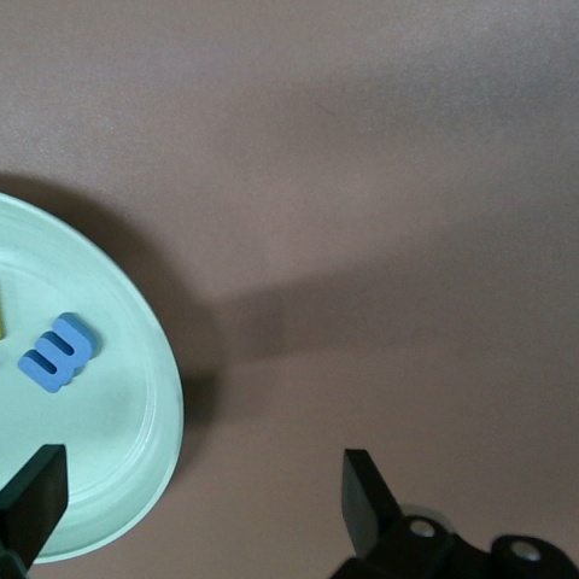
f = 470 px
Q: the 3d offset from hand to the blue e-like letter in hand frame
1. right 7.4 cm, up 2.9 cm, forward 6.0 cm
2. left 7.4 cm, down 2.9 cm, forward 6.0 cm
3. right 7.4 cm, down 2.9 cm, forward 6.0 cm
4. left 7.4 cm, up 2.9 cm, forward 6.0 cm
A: 4
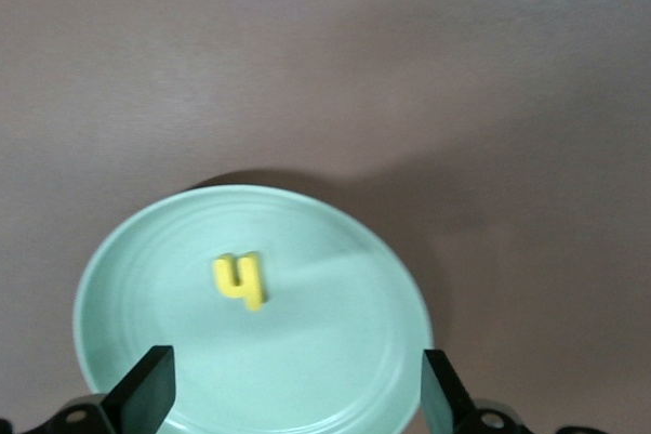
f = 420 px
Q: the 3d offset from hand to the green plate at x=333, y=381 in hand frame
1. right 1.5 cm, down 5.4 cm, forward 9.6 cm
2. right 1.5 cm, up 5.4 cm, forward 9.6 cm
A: 1
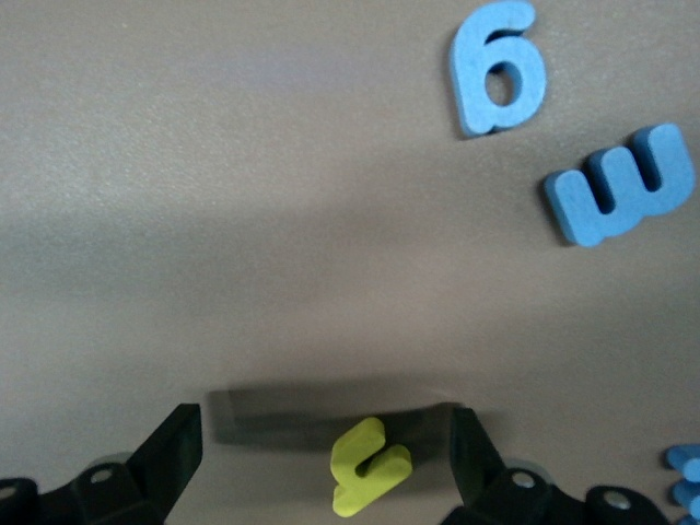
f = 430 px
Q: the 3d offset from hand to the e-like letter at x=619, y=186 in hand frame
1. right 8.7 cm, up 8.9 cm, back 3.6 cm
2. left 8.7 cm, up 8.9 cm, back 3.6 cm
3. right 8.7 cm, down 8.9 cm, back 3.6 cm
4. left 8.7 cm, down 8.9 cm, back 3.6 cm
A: 1
